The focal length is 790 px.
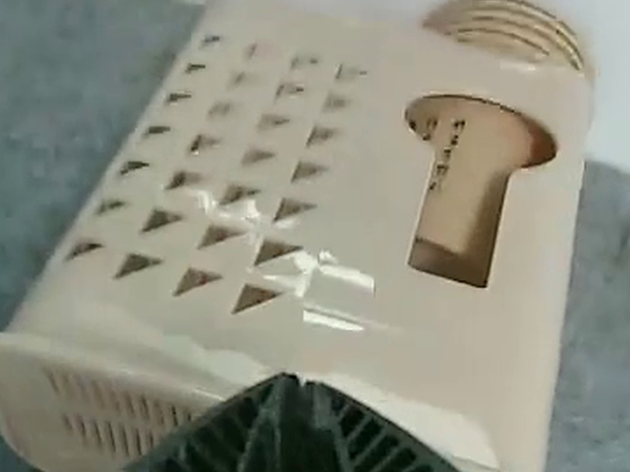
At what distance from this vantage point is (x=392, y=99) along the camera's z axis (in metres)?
0.258

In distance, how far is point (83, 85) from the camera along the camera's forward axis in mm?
357

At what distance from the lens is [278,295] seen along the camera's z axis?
0.205m

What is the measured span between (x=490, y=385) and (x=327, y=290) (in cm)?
4.8

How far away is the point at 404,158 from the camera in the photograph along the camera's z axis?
24.1 cm

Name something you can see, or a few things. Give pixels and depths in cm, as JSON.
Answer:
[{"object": "basket", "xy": [295, 237], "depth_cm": 21.8}]

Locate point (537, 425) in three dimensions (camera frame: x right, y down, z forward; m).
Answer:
(0.054, 0.046, 0.190)

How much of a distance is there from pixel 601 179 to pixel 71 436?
249 millimetres

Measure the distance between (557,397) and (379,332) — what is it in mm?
106

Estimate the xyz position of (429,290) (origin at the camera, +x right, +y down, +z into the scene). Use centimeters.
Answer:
(3.1, 1.5, 21.0)

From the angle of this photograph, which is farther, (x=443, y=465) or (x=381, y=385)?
(x=381, y=385)

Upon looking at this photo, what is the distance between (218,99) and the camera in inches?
9.91

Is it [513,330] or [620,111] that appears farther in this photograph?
[620,111]

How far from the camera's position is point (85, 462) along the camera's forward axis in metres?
0.228

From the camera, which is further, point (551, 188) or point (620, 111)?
point (620, 111)

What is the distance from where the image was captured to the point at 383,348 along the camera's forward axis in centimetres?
19.6

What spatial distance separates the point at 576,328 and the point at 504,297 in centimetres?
9.6

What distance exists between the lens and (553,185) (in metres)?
0.242
